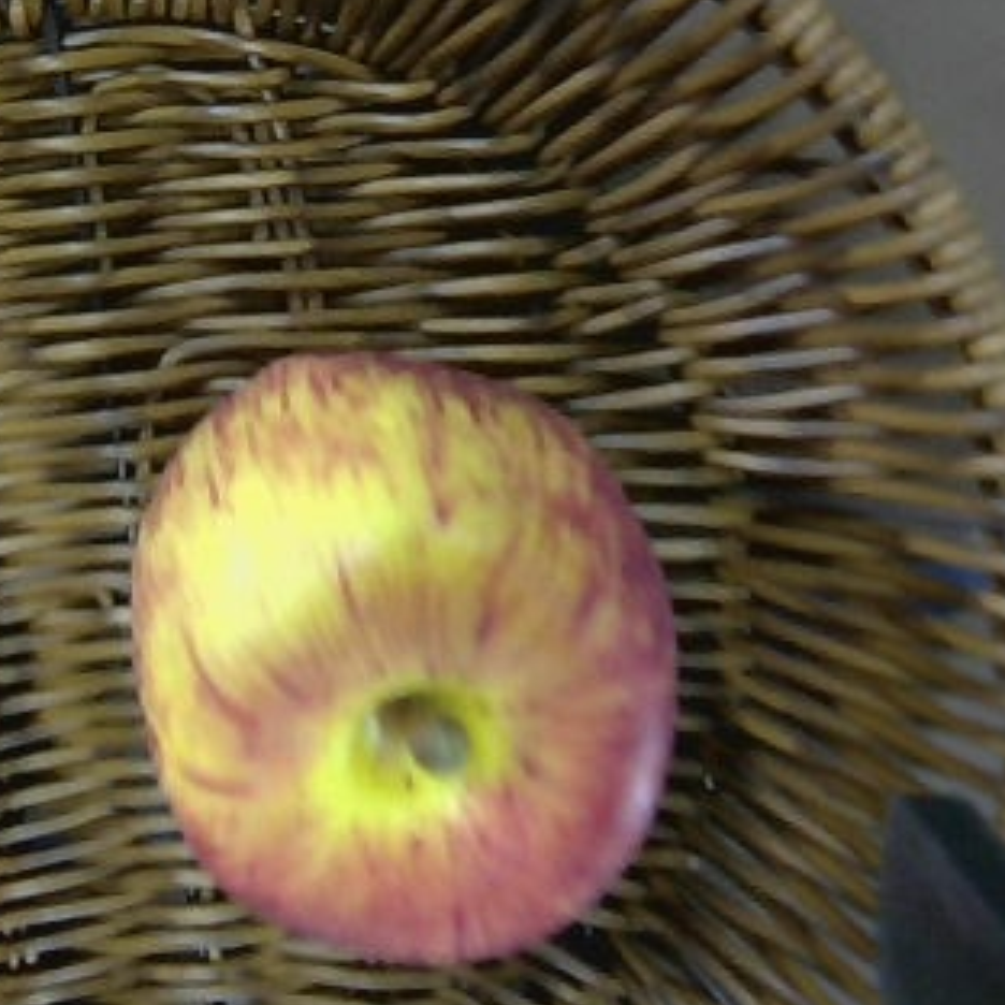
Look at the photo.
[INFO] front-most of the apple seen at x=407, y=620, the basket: the apple
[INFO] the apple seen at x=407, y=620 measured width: 7.2 cm
